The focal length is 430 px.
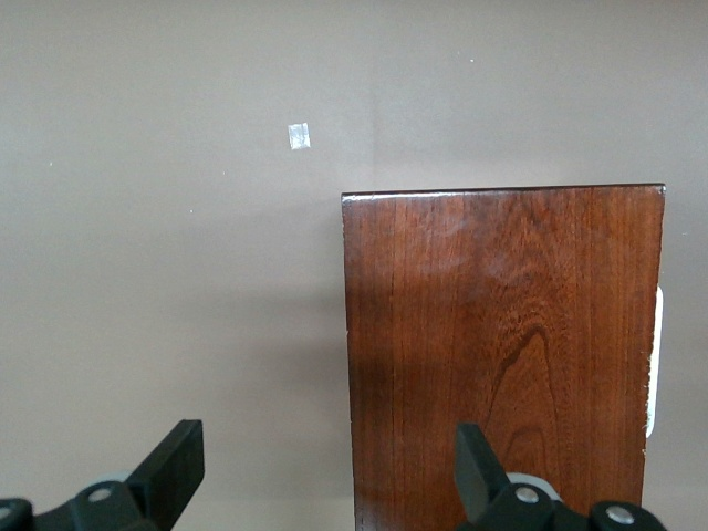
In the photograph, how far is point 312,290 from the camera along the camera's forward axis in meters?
0.560

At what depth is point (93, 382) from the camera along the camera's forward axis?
57.9 cm

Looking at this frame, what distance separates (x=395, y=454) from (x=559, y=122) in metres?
0.434

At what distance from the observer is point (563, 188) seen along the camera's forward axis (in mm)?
332

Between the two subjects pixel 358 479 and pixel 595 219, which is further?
pixel 358 479

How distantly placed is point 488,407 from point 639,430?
0.134 metres

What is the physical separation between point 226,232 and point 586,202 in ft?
1.339

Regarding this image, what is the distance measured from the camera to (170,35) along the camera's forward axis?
0.510 metres

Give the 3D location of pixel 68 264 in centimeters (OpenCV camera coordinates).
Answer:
(-37.7, -0.7, 55.4)

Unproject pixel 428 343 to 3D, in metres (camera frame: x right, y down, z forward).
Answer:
(0.058, 0.060, 0.352)

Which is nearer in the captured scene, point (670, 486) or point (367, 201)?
point (367, 201)

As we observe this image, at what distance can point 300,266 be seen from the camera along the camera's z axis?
55.5cm

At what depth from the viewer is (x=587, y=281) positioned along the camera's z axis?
13.54 inches

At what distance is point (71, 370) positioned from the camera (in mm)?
577

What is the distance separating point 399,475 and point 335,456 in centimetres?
24.8

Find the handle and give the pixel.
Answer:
(656, 353)

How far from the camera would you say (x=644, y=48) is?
1.681 ft

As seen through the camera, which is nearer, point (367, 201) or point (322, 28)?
point (367, 201)
